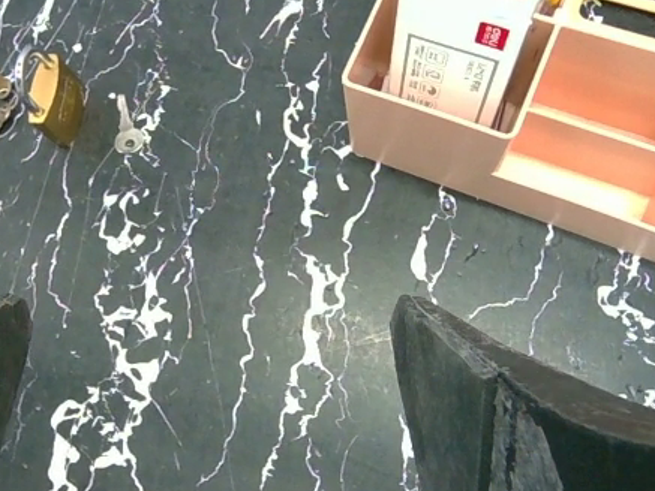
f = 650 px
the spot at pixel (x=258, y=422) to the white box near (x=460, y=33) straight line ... 22.7 cm.
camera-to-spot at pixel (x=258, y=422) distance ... 36.4 cm.
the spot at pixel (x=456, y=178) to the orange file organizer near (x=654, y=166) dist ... 9.4 cm.
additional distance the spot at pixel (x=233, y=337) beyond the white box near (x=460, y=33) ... 9.1 cm.
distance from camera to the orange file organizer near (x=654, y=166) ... 33.6 cm.
